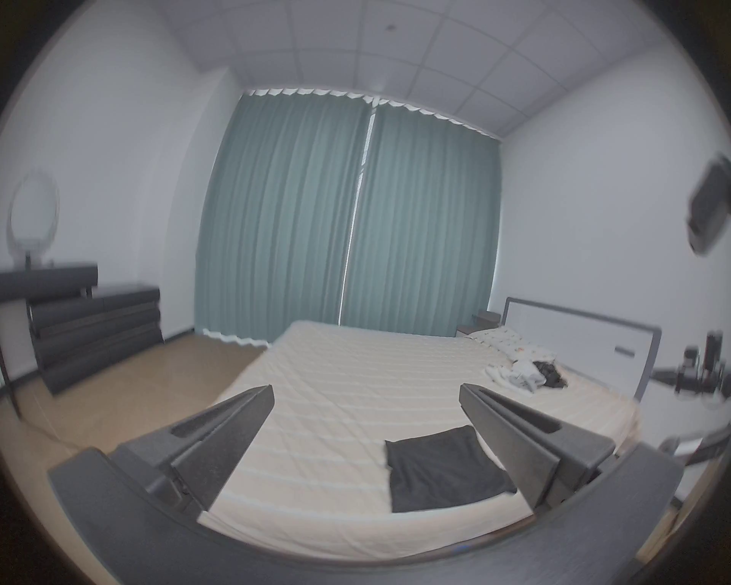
Query: Say which is nearer to the lens: pixel (485, 350) or pixel (435, 307). Tell me briefly.
Result: Pixel (485, 350) is nearer.
Query: distance camera pixel (428, 358)
In feet, please. Tell me briefly.
Result: Maybe 3.9 feet.
Query: Straight-line distance, pixel (226, 303) to pixel (490, 286), in feet? Tell me briefly.
Result: approx 9.8 feet
Query: Find the depth of pixel (503, 227). In feet, please. Tell me briefly.
Result: Estimated at 6.3 feet.
Query: How far is pixel (226, 303) from where the picture was taken, in feet? Tell me briefly.
Result: 6.0 feet or so.
Query: Give me the range from the camera to pixel (490, 286). In feet, please. Tell me briefly.
Result: Roughly 6.9 feet.
Query: How far would I have to move to get from pixel (410, 330) to pixel (485, 350) in a straight line, in feet? Tell me briefly.
Result: I get 2.7 feet.
Query: From where this photo was taken, how far away is pixel (410, 330), in feet? Tell me briefly.
Result: Pixel (410, 330) sits about 6.7 feet away.
